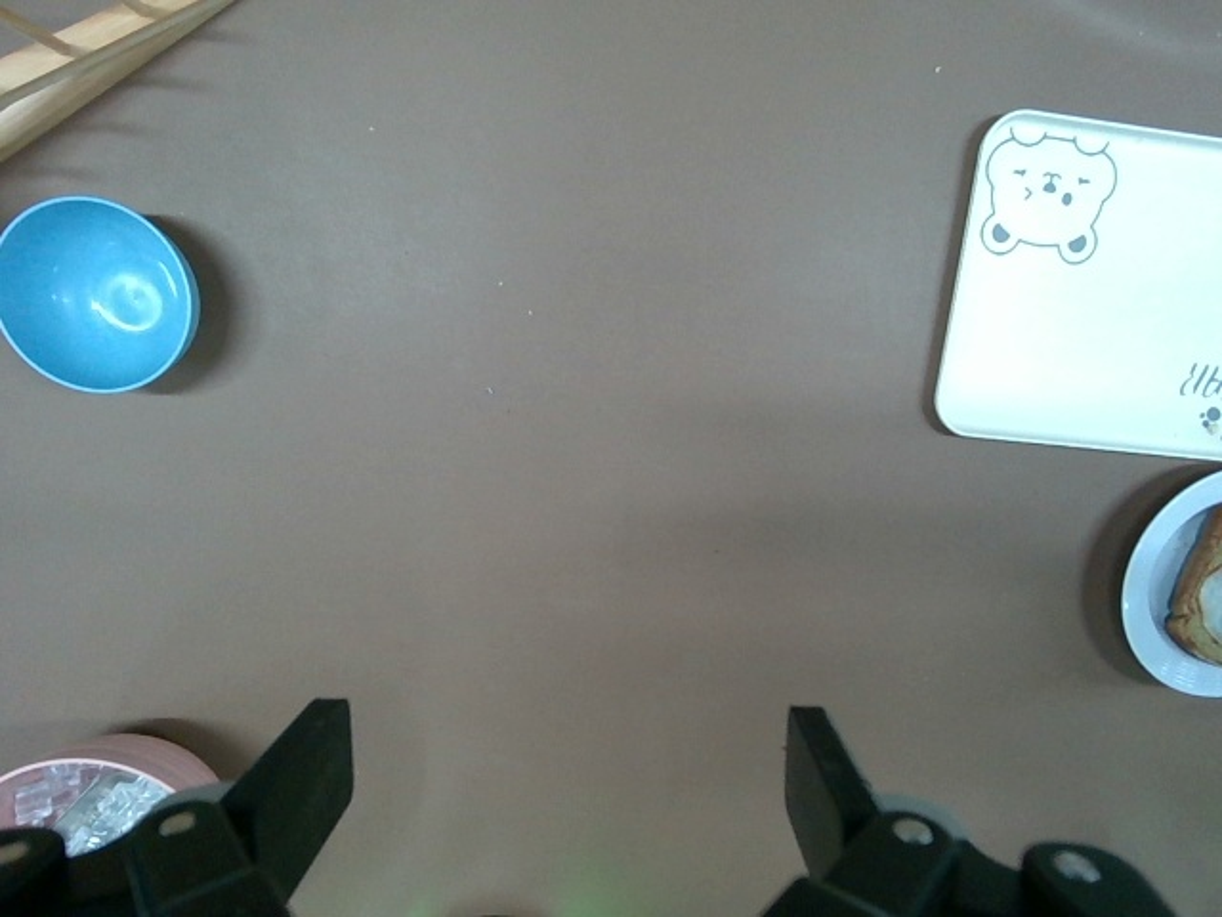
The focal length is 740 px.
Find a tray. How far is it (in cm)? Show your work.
Position in the image: (1083, 329)
Edges: (1076, 446), (1107, 123)
Size in the image = sqrt((1107 - 1076)**2 + (446 - 123)**2) = 324 px
Physical size ~ 27.1 cm
Depth = focal length * physical size / size in the image = 740 * 27.1 / 324 = 61.9 cm
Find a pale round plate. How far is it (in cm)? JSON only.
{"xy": [1159, 553], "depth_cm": 65.7}
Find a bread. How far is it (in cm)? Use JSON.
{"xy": [1194, 621], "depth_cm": 66.8}
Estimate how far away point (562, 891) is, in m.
0.697
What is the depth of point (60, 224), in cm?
51.2
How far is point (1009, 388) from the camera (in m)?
0.642
